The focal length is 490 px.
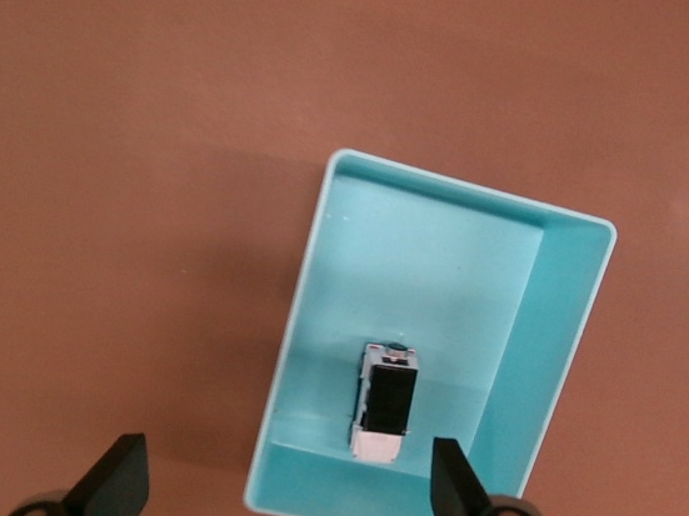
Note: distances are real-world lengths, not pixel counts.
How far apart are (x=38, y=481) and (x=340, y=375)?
0.348 metres

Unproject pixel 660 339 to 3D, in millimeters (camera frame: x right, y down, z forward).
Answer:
(339, 88, 525)

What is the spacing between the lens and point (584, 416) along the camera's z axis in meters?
0.532

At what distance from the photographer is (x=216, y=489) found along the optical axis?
513 mm

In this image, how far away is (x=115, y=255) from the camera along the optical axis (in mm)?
470

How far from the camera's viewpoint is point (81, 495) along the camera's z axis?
0.366ft

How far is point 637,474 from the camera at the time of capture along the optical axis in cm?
54.8

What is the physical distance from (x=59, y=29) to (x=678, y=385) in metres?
0.725

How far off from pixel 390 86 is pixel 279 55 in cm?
10.9

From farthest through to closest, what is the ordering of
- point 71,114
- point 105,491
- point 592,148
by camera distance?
point 592,148, point 71,114, point 105,491

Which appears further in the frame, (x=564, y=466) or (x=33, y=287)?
(x=564, y=466)

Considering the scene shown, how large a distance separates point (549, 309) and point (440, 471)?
0.361 meters

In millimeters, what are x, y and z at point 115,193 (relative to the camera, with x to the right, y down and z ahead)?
(-222, -63, 461)

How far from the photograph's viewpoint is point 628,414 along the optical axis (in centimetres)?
53.6

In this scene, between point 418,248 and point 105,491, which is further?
point 418,248

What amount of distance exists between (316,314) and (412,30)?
288 millimetres

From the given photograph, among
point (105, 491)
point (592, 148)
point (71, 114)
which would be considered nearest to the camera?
point (105, 491)

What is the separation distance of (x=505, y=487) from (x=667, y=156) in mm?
364

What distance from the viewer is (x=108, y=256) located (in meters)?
0.469

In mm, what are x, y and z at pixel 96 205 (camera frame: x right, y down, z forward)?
(-241, -51, 462)

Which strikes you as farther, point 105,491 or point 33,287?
point 33,287

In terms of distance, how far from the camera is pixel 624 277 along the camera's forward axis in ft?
1.680

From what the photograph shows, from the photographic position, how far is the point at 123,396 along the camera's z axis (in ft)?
1.610
